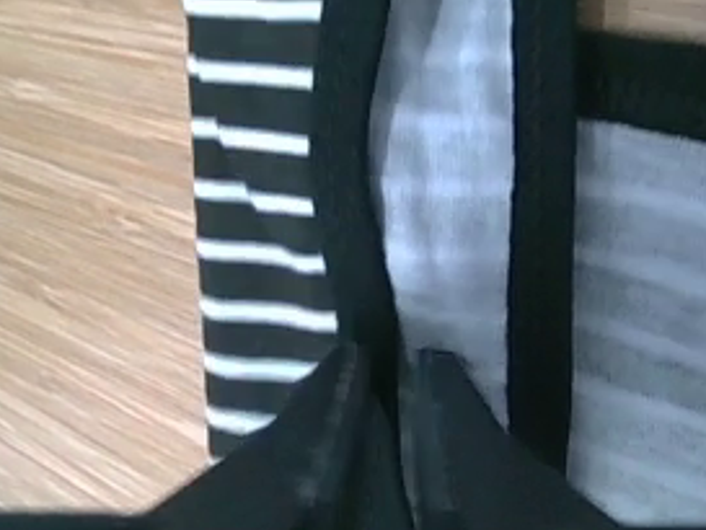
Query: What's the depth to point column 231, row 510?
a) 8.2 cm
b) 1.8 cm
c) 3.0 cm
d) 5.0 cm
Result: a) 8.2 cm
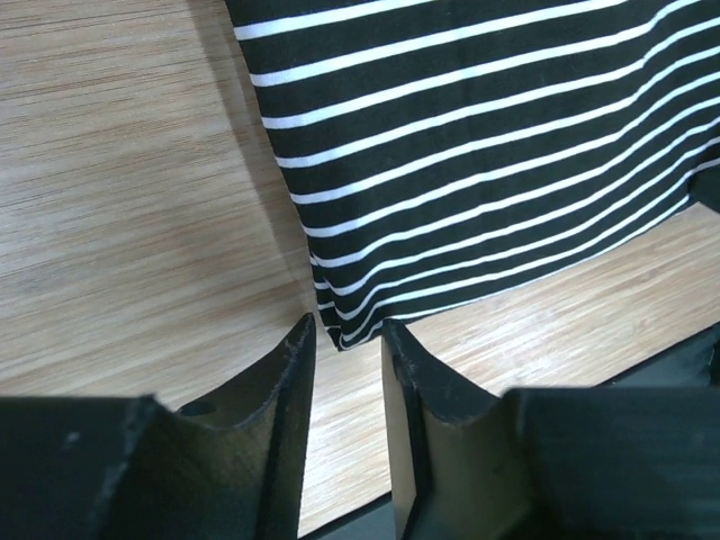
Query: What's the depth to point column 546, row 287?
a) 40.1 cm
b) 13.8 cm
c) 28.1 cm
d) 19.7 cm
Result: d) 19.7 cm
